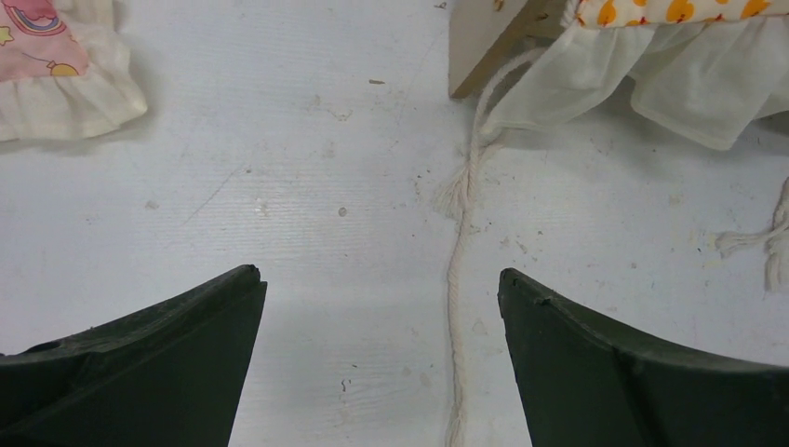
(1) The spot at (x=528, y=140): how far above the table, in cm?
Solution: Around 0.0 centimeters
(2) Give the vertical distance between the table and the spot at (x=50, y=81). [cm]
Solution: Around 3.5 centimeters
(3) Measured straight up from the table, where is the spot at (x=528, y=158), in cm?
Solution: Around 0.0 centimeters
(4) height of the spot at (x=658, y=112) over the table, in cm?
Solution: Around 7.0 centimeters
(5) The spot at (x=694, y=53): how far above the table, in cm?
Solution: Around 11.5 centimeters
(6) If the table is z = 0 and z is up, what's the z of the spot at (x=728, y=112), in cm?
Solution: Around 9.8 centimeters
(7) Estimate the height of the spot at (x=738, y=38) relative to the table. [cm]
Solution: Around 12.9 centimeters
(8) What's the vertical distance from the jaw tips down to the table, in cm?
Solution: Around 16.3 centimeters
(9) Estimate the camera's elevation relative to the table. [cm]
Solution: Around 31.2 centimeters
